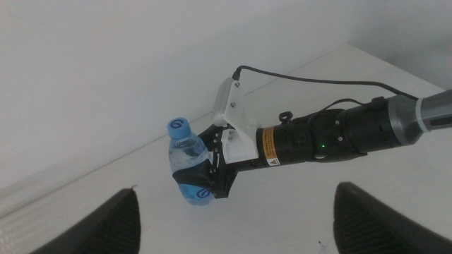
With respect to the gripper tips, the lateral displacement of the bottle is 55 mm to the left.
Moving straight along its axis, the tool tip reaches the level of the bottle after 299 mm.
